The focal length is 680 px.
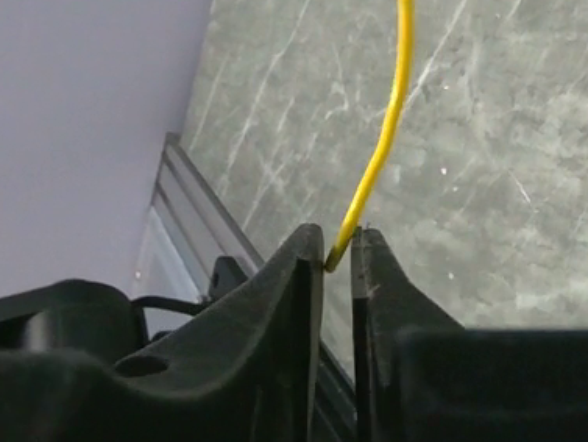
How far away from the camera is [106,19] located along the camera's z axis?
56.6 centimetres

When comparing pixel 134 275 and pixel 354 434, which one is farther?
pixel 134 275

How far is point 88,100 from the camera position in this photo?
0.594 metres

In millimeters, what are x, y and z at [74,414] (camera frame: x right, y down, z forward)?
(-11, 10, 38)

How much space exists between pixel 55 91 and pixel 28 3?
0.074 metres

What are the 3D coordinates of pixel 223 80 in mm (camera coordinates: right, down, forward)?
(-54, -111, 533)

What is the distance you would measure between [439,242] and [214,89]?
31.0 cm

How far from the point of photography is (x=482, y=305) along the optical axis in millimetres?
260

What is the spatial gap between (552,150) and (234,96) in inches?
12.39

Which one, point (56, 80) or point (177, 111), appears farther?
point (177, 111)

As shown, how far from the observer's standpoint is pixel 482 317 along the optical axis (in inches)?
10.22

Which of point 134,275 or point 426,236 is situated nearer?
point 426,236

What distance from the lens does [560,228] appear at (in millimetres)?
228

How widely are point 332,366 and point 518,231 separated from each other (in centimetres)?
14.6

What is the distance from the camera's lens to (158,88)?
0.610m

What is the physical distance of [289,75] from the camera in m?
0.428

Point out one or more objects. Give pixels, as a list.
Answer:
- yellow cable [406,24]

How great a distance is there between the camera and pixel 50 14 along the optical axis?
1.796ft
